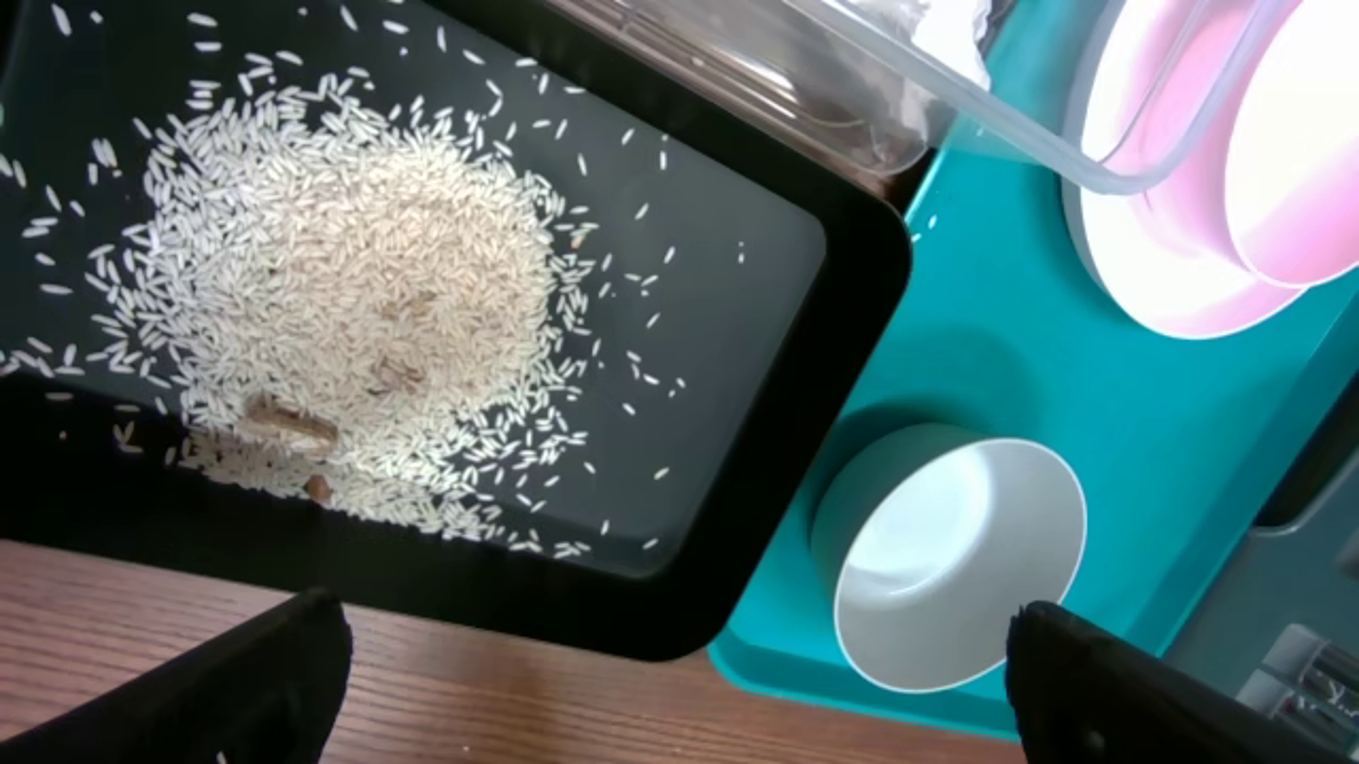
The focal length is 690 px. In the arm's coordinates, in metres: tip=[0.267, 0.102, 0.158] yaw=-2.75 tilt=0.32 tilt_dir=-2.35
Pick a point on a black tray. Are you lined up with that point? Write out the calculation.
Black tray: pixel (771, 325)
Spot straight below the gripper: (543, 331)
Gap right in the picture ~ 0.089 m
Gap up in the picture ~ -0.004 m
Picture right, in the arm's axes = (cos(yaw), sin(yaw)) = (cos(-2.75), sin(-2.75)) = (-0.924, -0.382)
Picture up, in the arm's axes = (-sin(yaw), cos(yaw)) = (0.382, -0.924)
Move = gap right * picture right + gap up * picture up = 0.089 * (-0.924, -0.382) + (-0.004) * (0.382, -0.924) = (-0.084, -0.030) m
Goal = tip + move = (0.267, 0.102) + (-0.084, -0.030) = (0.183, 0.072) m
Length of the move = sqrt((-0.084)**2 + (-0.030)**2) = 0.089 m
Lined up (within 0.02 m)? 0.089 >= 0.02, so no
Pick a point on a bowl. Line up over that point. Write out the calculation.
Bowl: pixel (950, 512)
Spot straight below the gripper: (543, 331)
Gap right in the picture ~ 0.185 m
Gap up in the picture ~ -0.100 m
Picture right, in the arm's axes = (cos(yaw), sin(yaw)) = (cos(-2.75), sin(-2.75)) = (-0.924, -0.382)
Picture up, in the arm's axes = (-sin(yaw), cos(yaw)) = (0.382, -0.924)
Move = gap right * picture right + gap up * picture up = 0.185 * (-0.924, -0.382) + (-0.100) * (0.382, -0.924) = (-0.209, 0.022) m
Goal = tip + move = (0.267, 0.102) + (-0.209, 0.022) = (0.058, 0.124) m
Length of the move = sqrt((-0.209)**2 + 0.022**2) = 0.210 m
Lined up before moving (within 0.02 m)? 0.210 >= 0.02, so no
